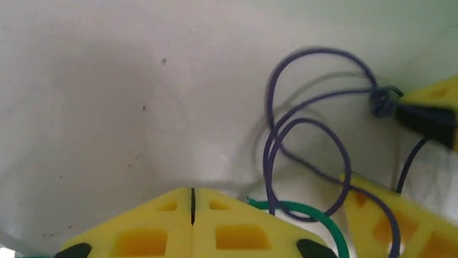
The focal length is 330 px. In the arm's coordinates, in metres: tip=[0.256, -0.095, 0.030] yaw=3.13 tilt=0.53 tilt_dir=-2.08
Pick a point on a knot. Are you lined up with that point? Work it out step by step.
Knot: pixel (384, 96)
Where the gripper would land: (181, 190)
Error right in the image ≈ 0.080 m
Error up in the image ≈ 0.030 m
Image right, in the arm's axes = (cos(yaw), sin(yaw)) = (cos(3.13), sin(3.13)) = (-1.000, 0.012)
Image up, in the arm's axes = (-sin(yaw), cos(yaw)) = (-0.012, -1.000)
Move = error right × image right + error up × image up = 0.080 × (-1.000, 0.012) + 0.030 × (-0.012, -1.000) = (-0.080, -0.029) m
Goal = tip + move = (0.256, -0.095) + (-0.080, -0.029) = (0.176, -0.124) m
Distance to move = √((-0.080)² + (-0.029)²) = 0.085 m
Lined up (within 0.02 m)? 0.085 ≥ 0.02, so no
